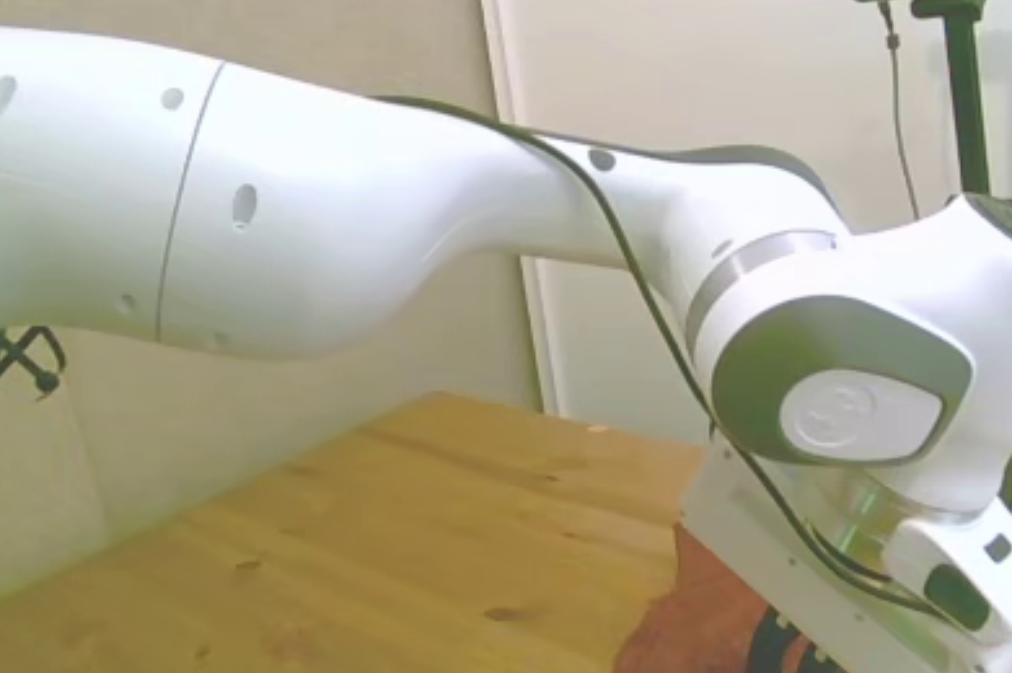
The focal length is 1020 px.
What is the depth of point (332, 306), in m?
0.366
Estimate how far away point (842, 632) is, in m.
0.533
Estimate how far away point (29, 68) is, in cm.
33.7
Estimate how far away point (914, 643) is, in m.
0.507
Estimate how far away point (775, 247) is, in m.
0.439
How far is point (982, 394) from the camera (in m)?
0.439
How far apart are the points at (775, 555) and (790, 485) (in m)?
0.044
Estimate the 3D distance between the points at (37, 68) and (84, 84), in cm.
1.6
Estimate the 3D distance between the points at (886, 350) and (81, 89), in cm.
30.9
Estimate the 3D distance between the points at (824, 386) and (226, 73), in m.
0.256
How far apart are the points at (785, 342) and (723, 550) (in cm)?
21.8
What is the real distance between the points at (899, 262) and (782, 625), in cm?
24.7
